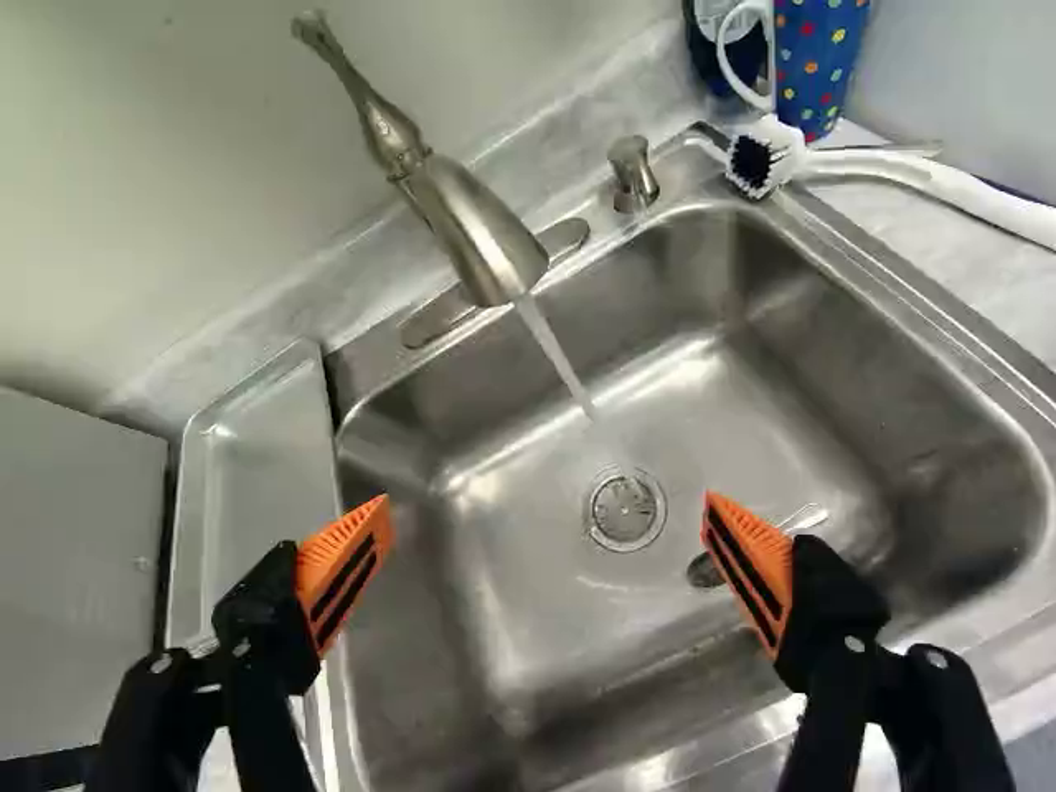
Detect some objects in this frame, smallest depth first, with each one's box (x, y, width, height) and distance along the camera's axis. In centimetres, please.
- metal faucet: [292, 12, 257, 295]; 20.9 cm
- blue polka dot mug: [716, 0, 154, 142]; 31.6 cm
- white dish brush: [726, 116, 330, 135]; 34.8 cm
- dark blue bottle: [681, 0, 86, 97]; 38.1 cm
- metal tray: [165, 340, 175, 307]; 47.5 cm
- stainless steel sink: [317, 132, 739, 660]; 50.2 cm
- sink drain strainer: [586, 469, 81, 84]; 52.3 cm

